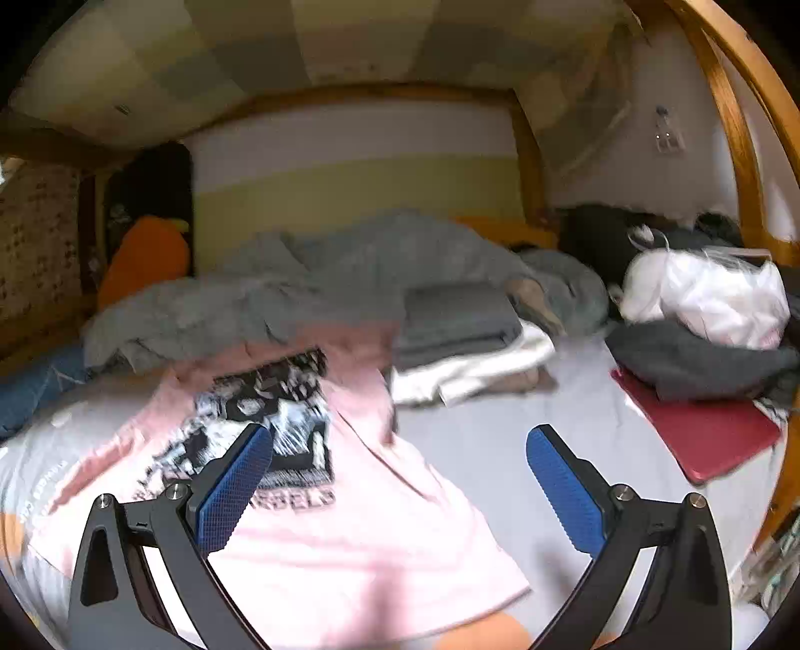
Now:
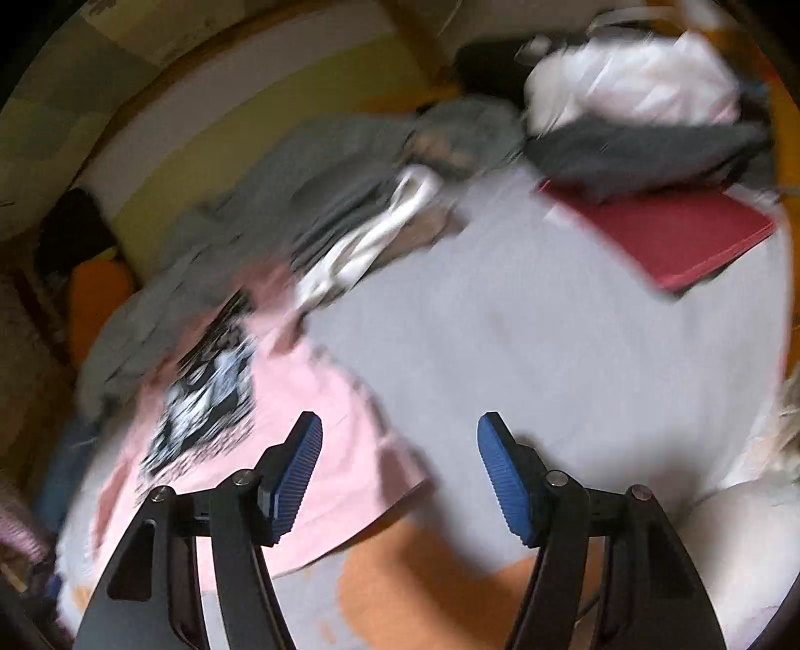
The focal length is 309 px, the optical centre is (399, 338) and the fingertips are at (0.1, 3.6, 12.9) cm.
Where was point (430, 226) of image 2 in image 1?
[527, 378]
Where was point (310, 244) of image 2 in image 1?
[425, 350]
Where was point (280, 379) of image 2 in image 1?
[376, 468]
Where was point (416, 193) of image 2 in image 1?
[536, 350]
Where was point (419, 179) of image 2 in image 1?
[544, 340]
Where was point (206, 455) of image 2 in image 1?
[265, 503]
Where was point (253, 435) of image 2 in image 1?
[334, 510]
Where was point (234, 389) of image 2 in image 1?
[308, 451]
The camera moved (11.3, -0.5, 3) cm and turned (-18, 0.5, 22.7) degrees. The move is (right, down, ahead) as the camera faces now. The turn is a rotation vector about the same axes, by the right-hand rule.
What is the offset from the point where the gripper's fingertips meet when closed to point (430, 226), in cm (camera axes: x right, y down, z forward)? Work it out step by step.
In image 1: (527, 378)
Lens distortion: too large to triangulate
Estimated depth: about 33.5 cm
Right of the camera: about 3.6 cm
Down from the camera: about -12.8 cm
Offset = (right, down, depth) - fingertips = (3.6, -12.8, 33.5) - (0.1, 3.6, 12.9) = (3.5, -16.4, 20.6) cm
Between the fingers? no
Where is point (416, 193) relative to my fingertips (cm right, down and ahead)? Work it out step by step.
In image 1: (536, 350)
Lens distortion: too large to triangulate
Estimated depth: about 28.4 cm
Right of the camera: about 1.8 cm
Down from the camera: about -14.5 cm
Offset = (right, down, depth) - fingertips = (1.8, -14.5, 28.4) - (0.1, 3.6, 12.9) = (1.7, -18.1, 15.5) cm
Between the fingers? no
